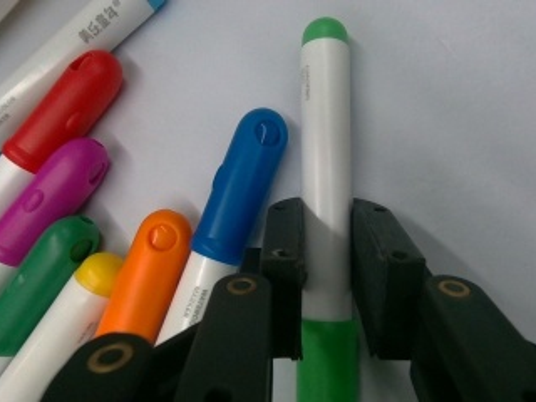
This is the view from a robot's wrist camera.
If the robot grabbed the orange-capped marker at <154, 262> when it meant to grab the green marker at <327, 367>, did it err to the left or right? left
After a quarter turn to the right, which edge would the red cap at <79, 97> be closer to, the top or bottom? top
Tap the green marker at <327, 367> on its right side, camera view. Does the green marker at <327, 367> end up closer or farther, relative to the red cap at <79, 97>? closer
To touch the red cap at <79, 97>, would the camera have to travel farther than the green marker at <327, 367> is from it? yes
